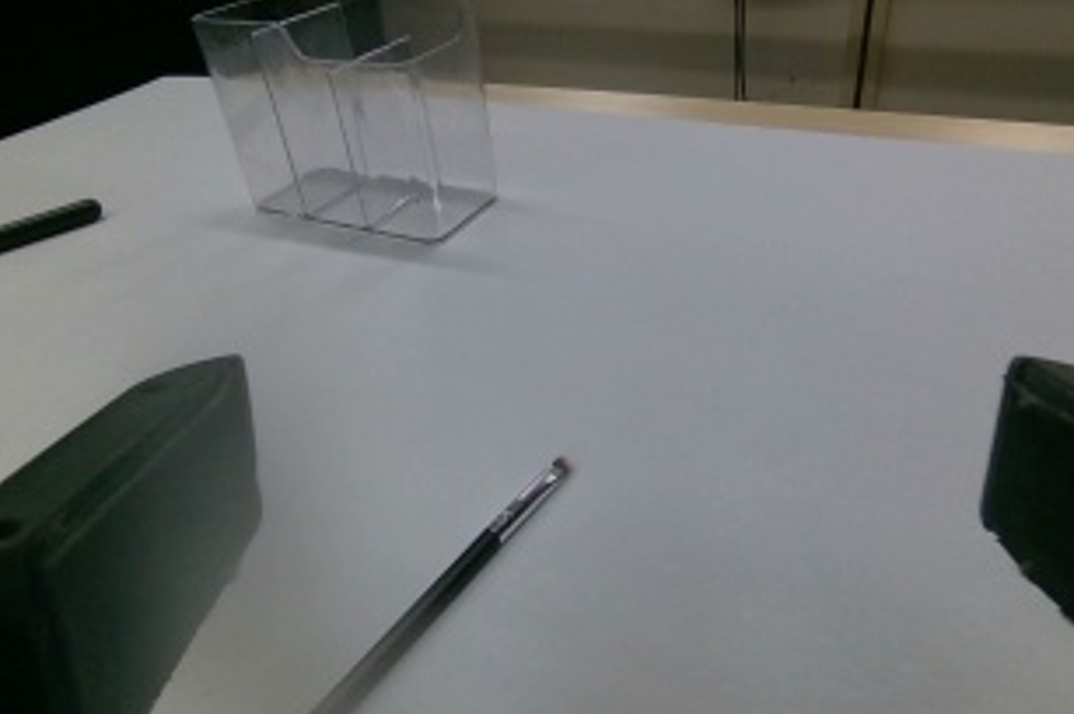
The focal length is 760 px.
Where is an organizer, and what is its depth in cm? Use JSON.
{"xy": [344, 68], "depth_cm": 32.6}
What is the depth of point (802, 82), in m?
1.486
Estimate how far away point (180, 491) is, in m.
0.073
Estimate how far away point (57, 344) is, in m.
0.318
